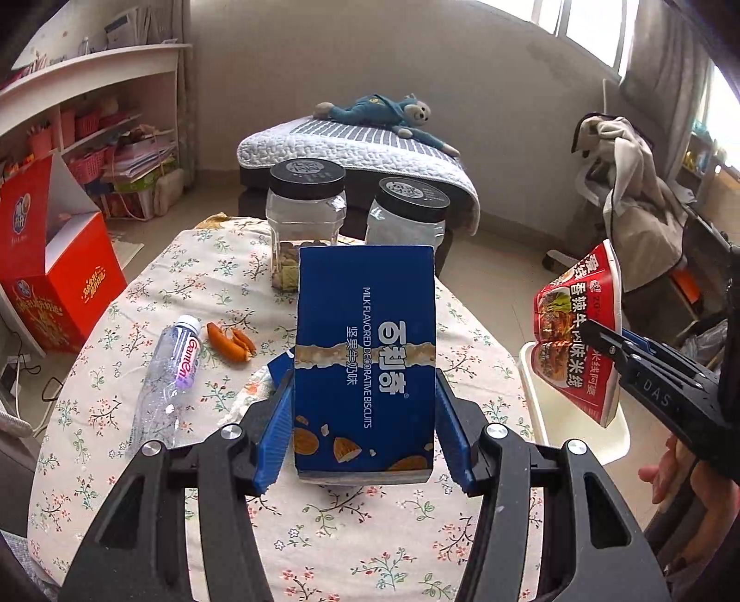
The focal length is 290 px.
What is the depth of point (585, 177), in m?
0.846
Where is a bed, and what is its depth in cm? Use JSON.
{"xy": [356, 148], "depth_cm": 56.4}
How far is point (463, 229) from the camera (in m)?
0.634
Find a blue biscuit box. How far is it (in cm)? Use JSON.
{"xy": [365, 351], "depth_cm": 10.6}
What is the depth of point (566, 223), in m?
1.186
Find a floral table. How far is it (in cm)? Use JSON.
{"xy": [139, 287], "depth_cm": 35.0}
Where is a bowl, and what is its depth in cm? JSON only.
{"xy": [578, 334], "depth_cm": 17.7}
